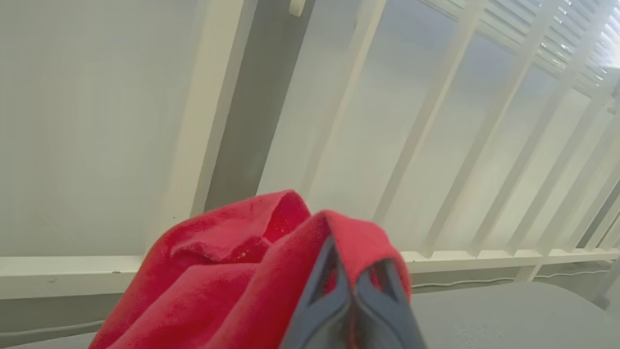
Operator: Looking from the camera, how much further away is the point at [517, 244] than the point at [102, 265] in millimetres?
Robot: 505 mm
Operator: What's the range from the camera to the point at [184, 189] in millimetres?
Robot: 573 mm
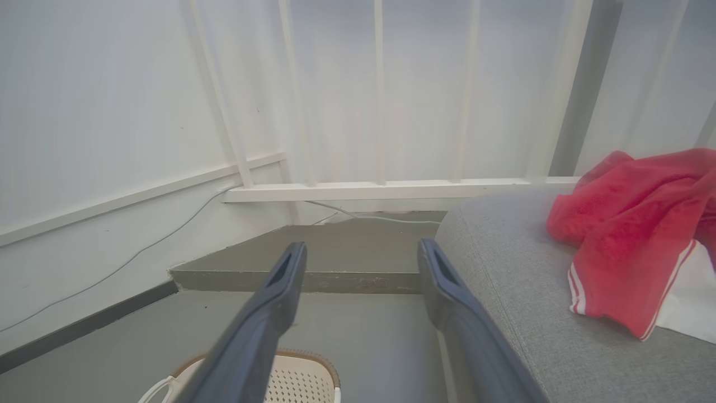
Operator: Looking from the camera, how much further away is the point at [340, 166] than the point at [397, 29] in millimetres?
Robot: 220 mm
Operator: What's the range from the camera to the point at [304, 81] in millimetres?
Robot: 888 mm
